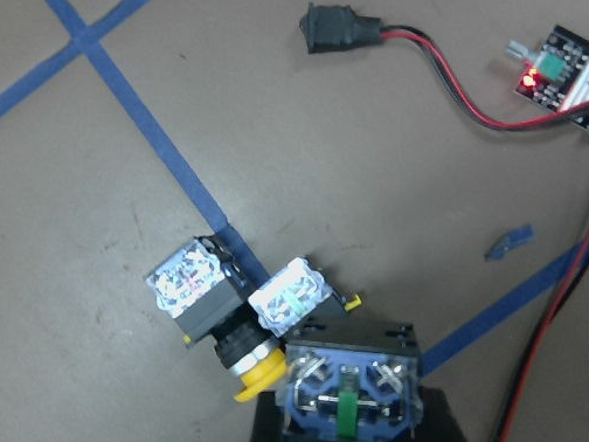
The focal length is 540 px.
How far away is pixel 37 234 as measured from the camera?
11.49 inches

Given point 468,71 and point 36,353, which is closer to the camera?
point 468,71

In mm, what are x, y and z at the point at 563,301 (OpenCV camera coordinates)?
(135, 40, 268)

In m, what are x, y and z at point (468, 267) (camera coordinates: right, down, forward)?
(0.088, 0.023, 0.273)

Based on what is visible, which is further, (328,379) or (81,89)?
(81,89)

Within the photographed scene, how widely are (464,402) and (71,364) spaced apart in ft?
0.68

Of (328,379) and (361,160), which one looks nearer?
(328,379)

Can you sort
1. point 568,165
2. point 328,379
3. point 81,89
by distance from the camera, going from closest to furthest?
point 328,379
point 568,165
point 81,89

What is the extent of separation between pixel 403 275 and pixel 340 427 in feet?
0.48

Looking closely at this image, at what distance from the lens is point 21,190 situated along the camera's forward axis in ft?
0.96

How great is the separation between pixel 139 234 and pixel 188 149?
0.05 metres

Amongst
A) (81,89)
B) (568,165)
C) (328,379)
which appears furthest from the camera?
(81,89)

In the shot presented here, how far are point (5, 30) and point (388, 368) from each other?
272 millimetres

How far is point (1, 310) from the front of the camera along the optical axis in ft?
0.97

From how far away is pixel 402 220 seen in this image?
27.6 centimetres

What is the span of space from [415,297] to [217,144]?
12.9 centimetres

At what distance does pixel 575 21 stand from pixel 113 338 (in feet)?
0.94

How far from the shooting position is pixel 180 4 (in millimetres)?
283

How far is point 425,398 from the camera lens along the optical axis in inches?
5.77

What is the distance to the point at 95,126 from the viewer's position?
0.29 m

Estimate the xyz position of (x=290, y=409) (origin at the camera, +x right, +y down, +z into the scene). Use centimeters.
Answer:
(-0.1, 5.0, 14.3)

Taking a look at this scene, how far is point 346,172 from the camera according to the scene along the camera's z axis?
0.911 feet

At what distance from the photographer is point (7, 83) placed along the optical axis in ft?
0.96
